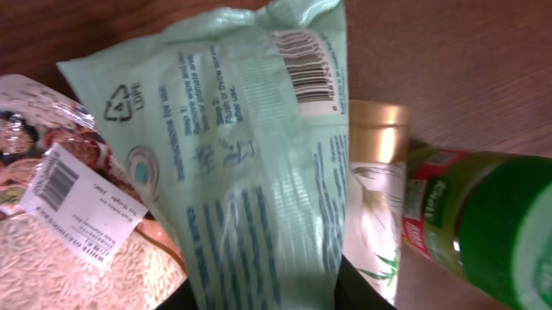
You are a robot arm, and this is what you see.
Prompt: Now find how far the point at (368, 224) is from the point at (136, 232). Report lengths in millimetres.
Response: 108 millimetres

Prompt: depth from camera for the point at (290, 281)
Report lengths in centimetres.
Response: 6.7 centimetres

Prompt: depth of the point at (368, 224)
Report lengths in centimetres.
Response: 12.8 centimetres

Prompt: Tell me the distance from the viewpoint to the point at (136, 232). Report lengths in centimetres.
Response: 13.0 centimetres

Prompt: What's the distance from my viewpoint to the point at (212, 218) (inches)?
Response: 2.6 inches

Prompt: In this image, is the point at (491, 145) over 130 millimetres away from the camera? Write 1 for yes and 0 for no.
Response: 1

